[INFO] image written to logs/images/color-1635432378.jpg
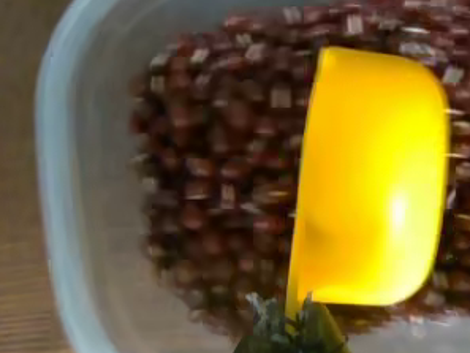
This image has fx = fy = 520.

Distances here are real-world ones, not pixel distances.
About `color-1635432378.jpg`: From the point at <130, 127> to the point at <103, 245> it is thirty-two millimetres.
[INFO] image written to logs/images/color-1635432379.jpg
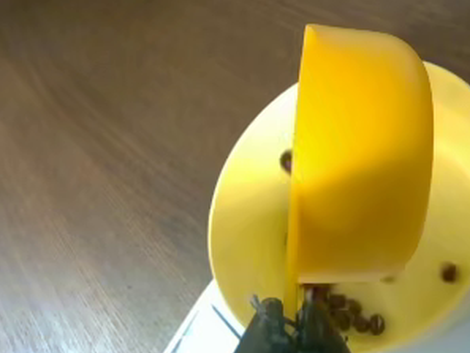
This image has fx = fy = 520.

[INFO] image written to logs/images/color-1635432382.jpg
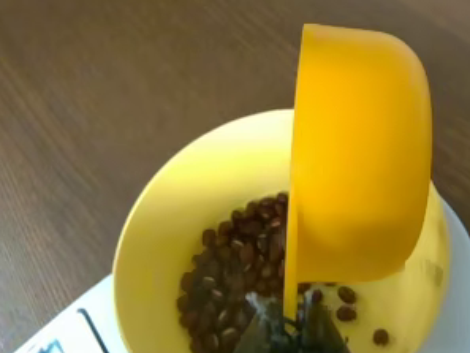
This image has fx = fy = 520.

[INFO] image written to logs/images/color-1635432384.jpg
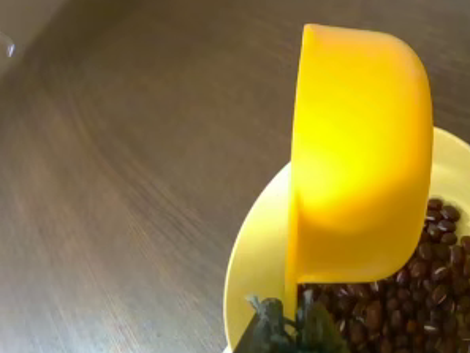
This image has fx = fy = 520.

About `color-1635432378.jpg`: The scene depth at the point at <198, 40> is one hundred forty-one millimetres.
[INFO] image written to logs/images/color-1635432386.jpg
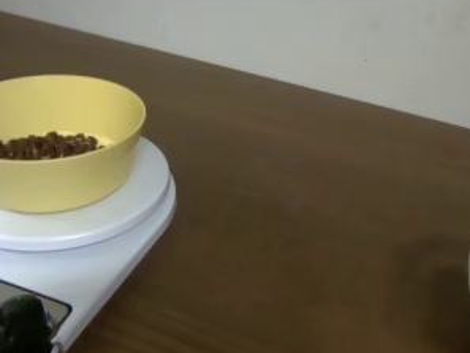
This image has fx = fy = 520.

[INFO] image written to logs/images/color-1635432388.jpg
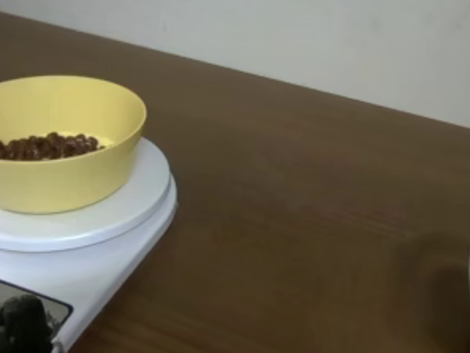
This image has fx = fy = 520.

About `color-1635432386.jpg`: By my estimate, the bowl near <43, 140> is three hundred eighty-four millimetres from the camera.
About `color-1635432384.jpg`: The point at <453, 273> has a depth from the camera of one hundred ninety-seven millimetres.
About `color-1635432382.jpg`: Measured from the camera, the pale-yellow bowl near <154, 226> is two hundred twelve millimetres away.
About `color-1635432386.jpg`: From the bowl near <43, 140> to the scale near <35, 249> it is ninety-seven millimetres.
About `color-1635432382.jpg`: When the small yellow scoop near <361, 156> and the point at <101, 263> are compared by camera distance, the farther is the point at <101, 263>.
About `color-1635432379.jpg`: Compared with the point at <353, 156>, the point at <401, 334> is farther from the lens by fifty-seven millimetres.
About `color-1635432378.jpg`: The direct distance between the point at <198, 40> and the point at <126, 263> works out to sixty-two millimetres.
